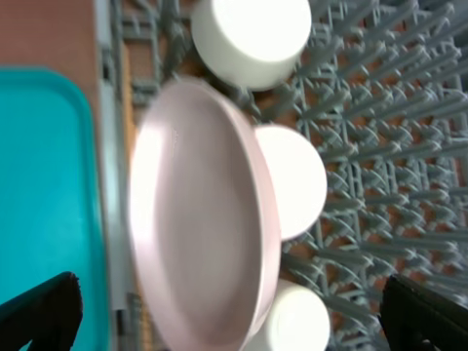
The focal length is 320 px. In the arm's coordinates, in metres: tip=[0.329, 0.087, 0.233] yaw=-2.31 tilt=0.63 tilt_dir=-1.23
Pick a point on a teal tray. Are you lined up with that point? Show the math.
Teal tray: at (11, 215)
Spot straight below the gripper: (165, 242)
Offset right in the picture ≈ -0.129 m
Offset up in the picture ≈ 0.019 m
Picture right, in the arm's axes = (cos(yaw), sin(yaw)) = (cos(-2.31), sin(-2.31)) = (-0.674, -0.739)
Picture up, in the arm's axes = (-sin(yaw), cos(yaw)) = (0.739, -0.674)
Move = offset right × picture right + offset up × picture up = -0.129 × (-0.674, -0.739) + 0.019 × (0.739, -0.674) = (0.101, 0.083) m
Goal = tip + move = (0.329, 0.087) + (0.101, 0.083) = (0.430, 0.170) m
Length of the move = √(0.101² + 0.083²) = 0.131 m
Lined up (within 0.02 m)? 0.131 ≥ 0.02, so no
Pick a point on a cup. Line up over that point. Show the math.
Cup: at (251, 33)
Spot straight below the gripper: (165, 242)
Offset right in the picture ≈ 0.068 m
Offset up in the picture ≈ 0.178 m
Picture right, in the arm's axes = (cos(yaw), sin(yaw)) = (cos(-2.31), sin(-2.31)) = (-0.674, -0.739)
Picture up, in the arm's axes = (-sin(yaw), cos(yaw)) = (0.739, -0.674)
Move = offset right × picture right + offset up × picture up = 0.068 × (-0.674, -0.739) + 0.178 × (0.739, -0.674) = (0.086, -0.170) m
Goal = tip + move = (0.329, 0.087) + (0.086, -0.170) = (0.415, -0.083) m
Length of the move = √(0.086² + (-0.170)²) = 0.191 m
Lined up already (within 0.02 m)? 0.191 ≥ 0.02, so no
